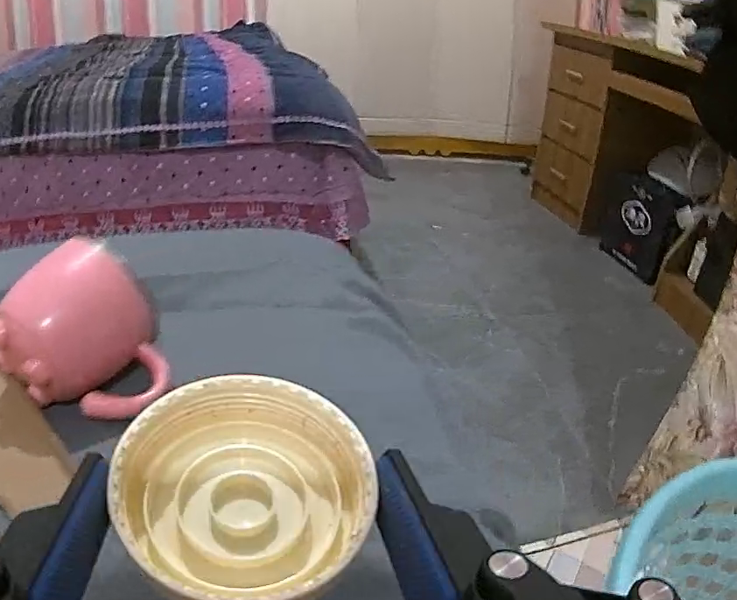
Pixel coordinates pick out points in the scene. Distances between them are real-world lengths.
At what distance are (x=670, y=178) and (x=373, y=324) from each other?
1734mm

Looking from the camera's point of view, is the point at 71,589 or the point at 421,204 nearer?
the point at 71,589

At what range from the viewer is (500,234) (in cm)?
184.3

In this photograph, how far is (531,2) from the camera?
2309 millimetres

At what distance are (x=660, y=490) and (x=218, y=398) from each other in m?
0.24

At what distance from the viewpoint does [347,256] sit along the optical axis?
43.2 cm

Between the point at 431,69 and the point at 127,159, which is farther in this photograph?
the point at 431,69

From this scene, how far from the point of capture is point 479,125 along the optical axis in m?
2.58

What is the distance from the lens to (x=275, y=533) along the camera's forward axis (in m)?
0.11

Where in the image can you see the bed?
(29,165)

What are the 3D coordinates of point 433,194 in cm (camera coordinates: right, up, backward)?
(26.7, 41.4, -210.3)

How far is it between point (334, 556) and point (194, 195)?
0.98 metres

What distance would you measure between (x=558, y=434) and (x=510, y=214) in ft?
3.83

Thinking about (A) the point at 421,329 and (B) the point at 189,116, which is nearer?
(B) the point at 189,116

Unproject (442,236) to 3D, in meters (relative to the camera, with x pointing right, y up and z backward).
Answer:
(0.247, 0.204, -1.759)

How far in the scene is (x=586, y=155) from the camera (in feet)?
6.05

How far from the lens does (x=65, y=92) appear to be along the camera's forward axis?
90.9 centimetres

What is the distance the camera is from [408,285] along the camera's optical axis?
4.776 ft
